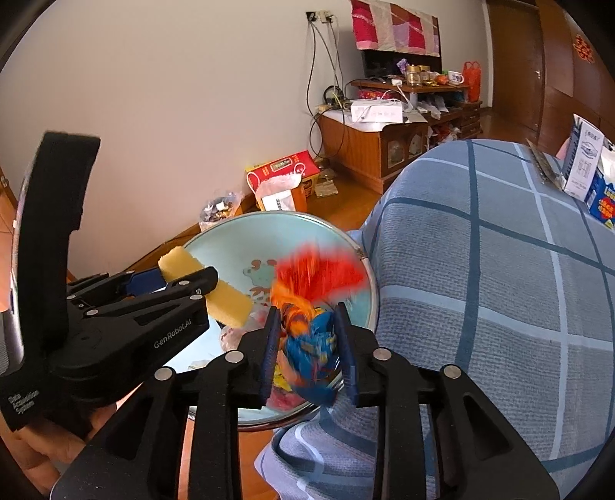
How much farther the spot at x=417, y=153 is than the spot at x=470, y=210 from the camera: 98.6 centimetres.
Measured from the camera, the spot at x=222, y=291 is 17.7 centimetres away.
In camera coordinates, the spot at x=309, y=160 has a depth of 110.6 centimetres.
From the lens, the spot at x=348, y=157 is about 124.8 centimetres away.
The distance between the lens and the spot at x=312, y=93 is 114.4 centimetres.
